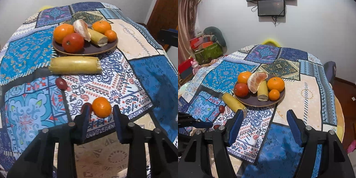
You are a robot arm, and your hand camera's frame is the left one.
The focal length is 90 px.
Say the depth of the loose orange seen at (101, 106). It's roughly 5.2in from the lens.
What does the loose orange seen at (101, 106) measure across? 1.2in, roughly.
Could you estimate how far the table seen at (130, 84) is from the camera? Its depth is about 7.4in.
